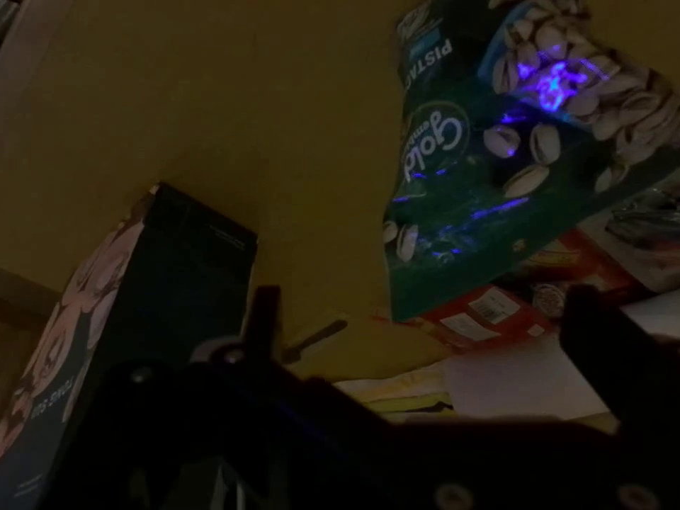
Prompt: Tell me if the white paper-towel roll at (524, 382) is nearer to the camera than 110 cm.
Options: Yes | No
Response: Yes

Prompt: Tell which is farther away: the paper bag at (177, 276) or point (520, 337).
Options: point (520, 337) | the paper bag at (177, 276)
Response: point (520, 337)

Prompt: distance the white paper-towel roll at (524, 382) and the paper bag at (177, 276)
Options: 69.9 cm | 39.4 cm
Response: 39.4 cm

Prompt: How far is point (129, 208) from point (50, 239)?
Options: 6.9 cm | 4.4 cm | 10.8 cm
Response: 10.8 cm

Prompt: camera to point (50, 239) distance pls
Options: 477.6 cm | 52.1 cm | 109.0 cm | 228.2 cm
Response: 52.1 cm

